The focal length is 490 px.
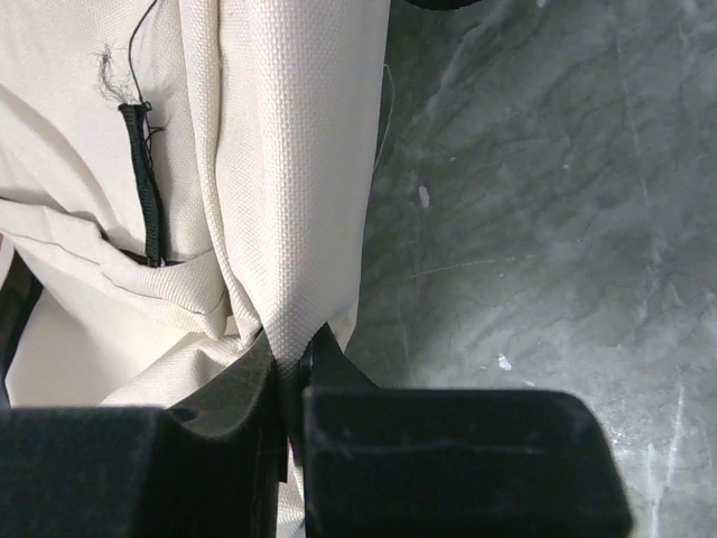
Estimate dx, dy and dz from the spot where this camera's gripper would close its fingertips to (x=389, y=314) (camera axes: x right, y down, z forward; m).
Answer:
(0.030, 0.001, 0.055)

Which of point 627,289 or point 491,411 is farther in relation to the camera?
point 627,289

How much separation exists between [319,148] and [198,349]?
0.370ft

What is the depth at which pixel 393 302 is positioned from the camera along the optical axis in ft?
0.659

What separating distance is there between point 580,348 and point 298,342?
10.0 cm

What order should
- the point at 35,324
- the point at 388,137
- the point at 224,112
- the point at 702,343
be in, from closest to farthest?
the point at 224,112 < the point at 702,343 < the point at 388,137 < the point at 35,324

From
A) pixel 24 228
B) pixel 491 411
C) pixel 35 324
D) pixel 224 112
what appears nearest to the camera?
pixel 491 411

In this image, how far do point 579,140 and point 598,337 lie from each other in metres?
0.061

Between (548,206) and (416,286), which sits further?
(416,286)

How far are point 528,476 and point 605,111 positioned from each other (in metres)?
0.141

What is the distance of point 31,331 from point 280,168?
294mm

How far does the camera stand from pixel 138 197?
16.3 cm

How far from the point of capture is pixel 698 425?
146 millimetres

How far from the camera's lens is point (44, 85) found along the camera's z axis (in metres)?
0.168

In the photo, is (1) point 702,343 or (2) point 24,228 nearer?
(1) point 702,343

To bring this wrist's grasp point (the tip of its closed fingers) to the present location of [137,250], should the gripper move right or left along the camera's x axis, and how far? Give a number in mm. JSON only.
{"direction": "left", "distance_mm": 68}

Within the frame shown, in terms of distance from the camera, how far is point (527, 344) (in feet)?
0.563

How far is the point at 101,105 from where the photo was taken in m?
0.153

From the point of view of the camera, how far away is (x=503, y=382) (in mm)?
179

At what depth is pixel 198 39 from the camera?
115 mm

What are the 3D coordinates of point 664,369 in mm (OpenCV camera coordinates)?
(89, 29, 148)

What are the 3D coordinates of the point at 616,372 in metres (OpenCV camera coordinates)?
(0.080, 0.032, 0.157)

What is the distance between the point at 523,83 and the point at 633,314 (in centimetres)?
7.8

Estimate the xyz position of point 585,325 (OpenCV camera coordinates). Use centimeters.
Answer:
(7.1, 1.8, 15.9)

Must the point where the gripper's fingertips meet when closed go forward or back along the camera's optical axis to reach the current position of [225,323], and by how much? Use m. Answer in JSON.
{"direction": "forward", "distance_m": 0.027}

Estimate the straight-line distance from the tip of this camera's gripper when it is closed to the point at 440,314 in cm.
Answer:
6.3

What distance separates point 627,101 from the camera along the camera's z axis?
5.55 inches
